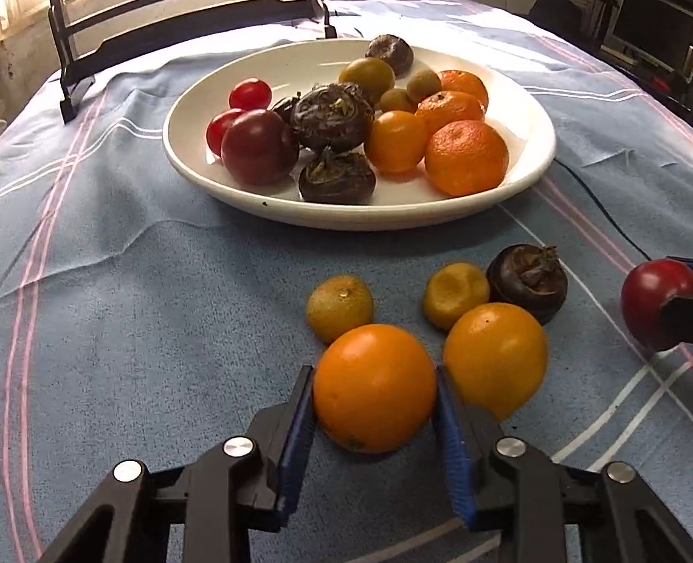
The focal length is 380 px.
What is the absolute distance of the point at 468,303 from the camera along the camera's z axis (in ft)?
0.437

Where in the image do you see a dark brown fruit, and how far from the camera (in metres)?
[527, 281], 0.140 metres

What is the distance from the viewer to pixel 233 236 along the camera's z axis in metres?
0.180

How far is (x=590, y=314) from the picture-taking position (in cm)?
15.0

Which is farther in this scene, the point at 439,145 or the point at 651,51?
the point at 651,51

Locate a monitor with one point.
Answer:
(657, 26)

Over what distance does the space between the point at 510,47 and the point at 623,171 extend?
0.336 metres

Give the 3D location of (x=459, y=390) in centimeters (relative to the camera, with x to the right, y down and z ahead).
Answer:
(3.4, 3.3, 10.7)

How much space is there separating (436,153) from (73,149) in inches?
12.16

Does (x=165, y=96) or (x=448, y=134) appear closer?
(x=448, y=134)

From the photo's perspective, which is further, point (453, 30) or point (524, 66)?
point (453, 30)

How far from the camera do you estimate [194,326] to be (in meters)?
0.149

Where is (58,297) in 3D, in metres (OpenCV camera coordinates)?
(-0.158, 0.008, 0.159)

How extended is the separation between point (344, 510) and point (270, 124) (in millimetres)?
174

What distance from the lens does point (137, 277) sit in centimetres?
16.7

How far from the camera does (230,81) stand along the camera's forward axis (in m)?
0.262

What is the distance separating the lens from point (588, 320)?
14.8 cm

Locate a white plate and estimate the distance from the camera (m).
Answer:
[535, 153], 0.186 m

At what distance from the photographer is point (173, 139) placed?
0.641 ft

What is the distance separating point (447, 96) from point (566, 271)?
123mm
